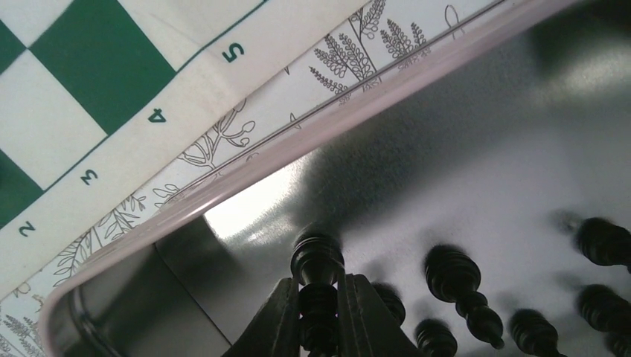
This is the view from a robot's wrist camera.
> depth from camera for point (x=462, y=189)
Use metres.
Estimated at 0.117m.
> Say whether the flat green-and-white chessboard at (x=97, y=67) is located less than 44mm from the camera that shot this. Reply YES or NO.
NO
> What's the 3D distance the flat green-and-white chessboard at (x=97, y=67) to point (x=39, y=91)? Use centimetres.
It comes to 2.4cm.
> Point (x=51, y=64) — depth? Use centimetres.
That's 10.8cm.
